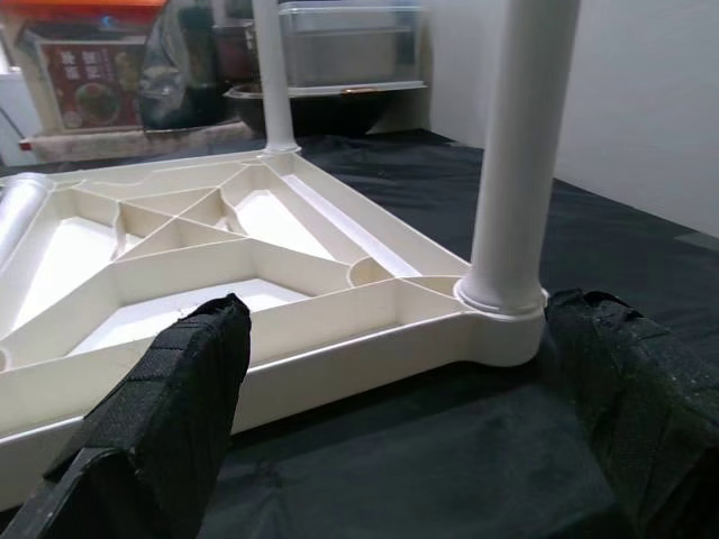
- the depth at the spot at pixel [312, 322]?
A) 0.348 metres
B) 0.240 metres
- B
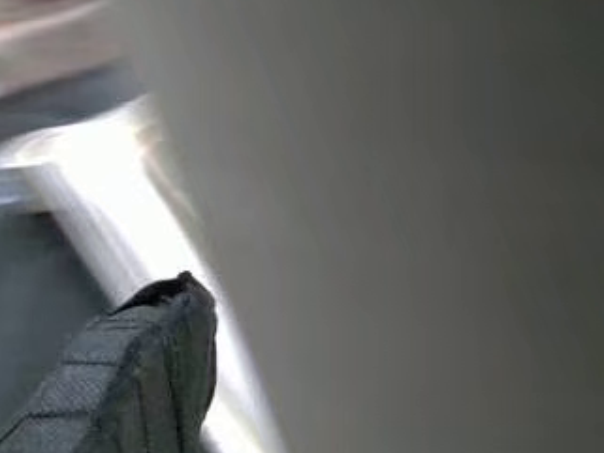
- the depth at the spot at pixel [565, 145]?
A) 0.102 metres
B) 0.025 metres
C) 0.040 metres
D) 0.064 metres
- D
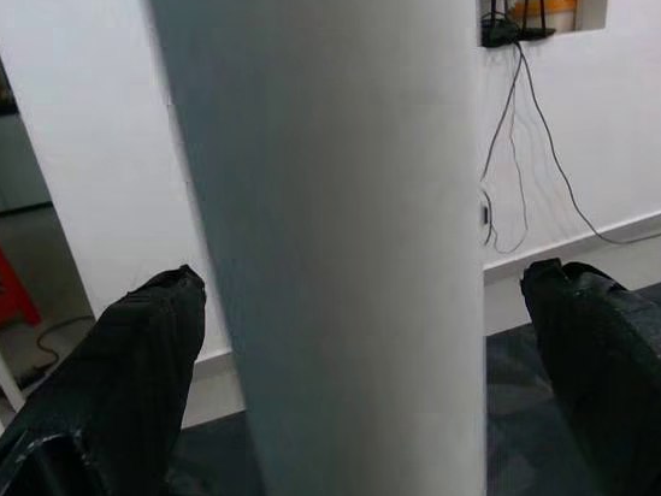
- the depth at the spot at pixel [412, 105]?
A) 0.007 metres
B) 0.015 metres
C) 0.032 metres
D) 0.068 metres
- D
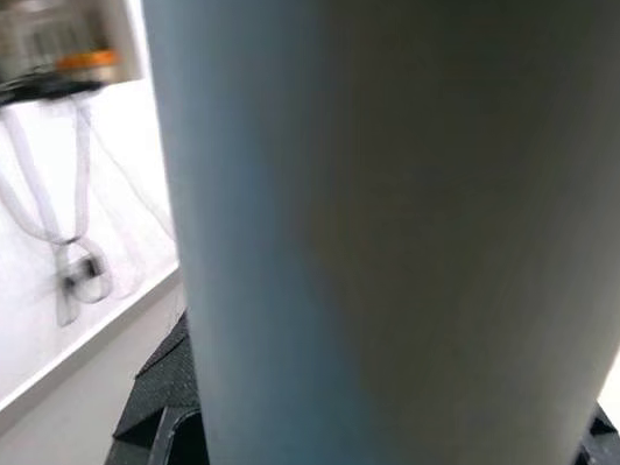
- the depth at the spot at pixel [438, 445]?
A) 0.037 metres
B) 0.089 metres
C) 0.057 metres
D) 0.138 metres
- C
